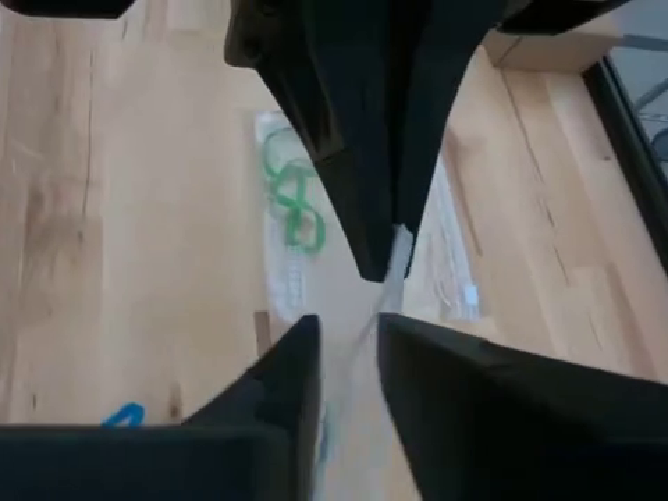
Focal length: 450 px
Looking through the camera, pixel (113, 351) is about 25 cm away.
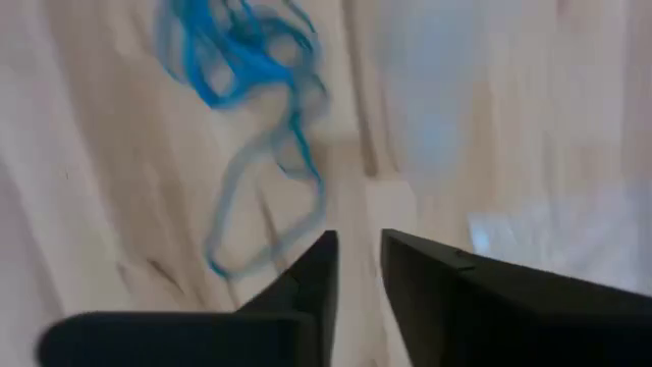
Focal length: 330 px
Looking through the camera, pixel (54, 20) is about 19 cm away.
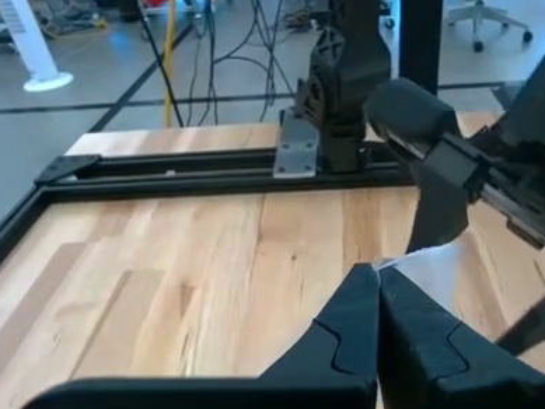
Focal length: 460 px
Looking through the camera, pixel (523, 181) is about 18 cm away.
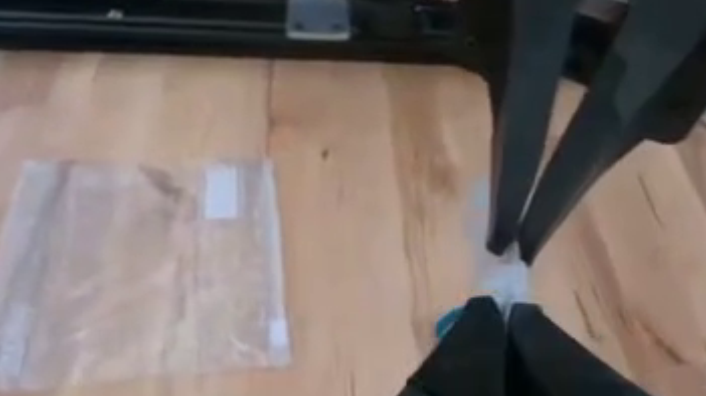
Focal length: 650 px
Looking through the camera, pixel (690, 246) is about 41 cm away.
